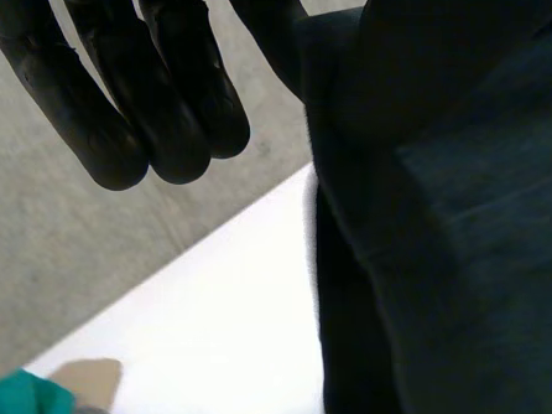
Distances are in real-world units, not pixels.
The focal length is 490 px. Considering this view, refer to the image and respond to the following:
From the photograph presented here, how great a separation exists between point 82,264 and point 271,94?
16.41 inches

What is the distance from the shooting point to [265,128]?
83.9 cm

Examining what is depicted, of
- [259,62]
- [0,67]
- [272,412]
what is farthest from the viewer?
[259,62]

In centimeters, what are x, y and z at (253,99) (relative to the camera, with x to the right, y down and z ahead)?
(-4.0, -18.1, 81.6)

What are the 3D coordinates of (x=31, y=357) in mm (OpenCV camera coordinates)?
(-349, 215, 671)

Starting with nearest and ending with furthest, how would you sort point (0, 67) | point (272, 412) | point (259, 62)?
point (272, 412), point (0, 67), point (259, 62)

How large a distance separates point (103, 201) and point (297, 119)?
1.224 ft

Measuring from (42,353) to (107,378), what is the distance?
0.689 ft

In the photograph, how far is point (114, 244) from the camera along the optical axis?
71.8 cm

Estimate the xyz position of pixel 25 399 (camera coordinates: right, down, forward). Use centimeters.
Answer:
(-22.3, 17.2, 41.9)

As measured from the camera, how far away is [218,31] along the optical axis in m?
0.760

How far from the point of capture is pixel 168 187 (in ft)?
2.468

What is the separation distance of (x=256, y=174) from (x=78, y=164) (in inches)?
11.92

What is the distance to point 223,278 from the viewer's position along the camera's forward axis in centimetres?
66.7

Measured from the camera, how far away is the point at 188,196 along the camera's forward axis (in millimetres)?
776

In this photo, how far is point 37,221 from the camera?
649 millimetres

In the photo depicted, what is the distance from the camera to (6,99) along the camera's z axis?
1.975ft

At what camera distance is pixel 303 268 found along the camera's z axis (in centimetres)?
62.1

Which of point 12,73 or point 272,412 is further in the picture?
point 12,73

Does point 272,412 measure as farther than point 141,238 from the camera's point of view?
No

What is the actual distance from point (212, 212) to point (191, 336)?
0.898ft

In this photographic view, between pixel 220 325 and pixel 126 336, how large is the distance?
0.460 ft
